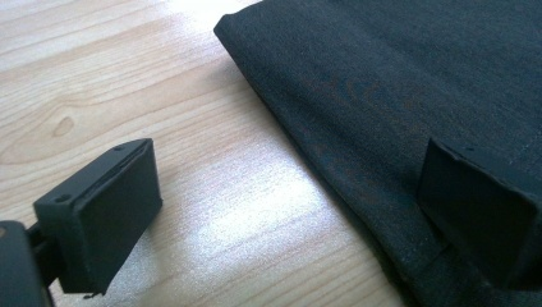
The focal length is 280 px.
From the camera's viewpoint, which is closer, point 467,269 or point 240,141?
point 467,269

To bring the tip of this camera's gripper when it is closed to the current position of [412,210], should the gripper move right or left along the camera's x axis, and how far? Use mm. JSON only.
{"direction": "right", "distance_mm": 34}

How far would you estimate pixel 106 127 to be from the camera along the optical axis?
0.110m

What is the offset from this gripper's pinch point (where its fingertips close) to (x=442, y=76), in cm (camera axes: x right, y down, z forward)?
(6.4, -3.5, 0.7)

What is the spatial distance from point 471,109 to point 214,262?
115 millimetres

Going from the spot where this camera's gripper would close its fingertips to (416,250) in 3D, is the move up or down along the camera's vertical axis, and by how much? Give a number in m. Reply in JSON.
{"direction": "down", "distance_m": 0.026}

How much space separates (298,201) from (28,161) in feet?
0.334

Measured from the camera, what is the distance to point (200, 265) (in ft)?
0.294

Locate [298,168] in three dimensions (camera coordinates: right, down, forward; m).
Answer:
(0.010, 0.005, 0.104)

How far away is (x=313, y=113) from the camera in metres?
0.108

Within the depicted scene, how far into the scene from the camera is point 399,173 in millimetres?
100

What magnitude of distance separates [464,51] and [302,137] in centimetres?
8.7

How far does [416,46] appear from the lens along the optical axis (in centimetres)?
12.5

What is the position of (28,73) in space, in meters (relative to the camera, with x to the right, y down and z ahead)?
(-0.106, -0.035, 0.120)

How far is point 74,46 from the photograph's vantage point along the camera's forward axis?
127 mm

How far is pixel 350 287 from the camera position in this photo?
0.287 feet

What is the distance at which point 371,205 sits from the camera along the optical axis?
0.312ft

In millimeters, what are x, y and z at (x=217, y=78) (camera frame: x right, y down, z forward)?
(-23, -33, 121)

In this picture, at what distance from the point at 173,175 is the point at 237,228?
0.101 feet

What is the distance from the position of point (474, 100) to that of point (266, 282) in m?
0.109

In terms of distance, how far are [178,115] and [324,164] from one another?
61 mm

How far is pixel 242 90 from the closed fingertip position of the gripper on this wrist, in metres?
0.037

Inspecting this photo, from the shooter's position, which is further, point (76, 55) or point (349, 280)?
point (76, 55)

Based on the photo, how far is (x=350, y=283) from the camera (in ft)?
0.288

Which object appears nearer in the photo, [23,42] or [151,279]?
[151,279]
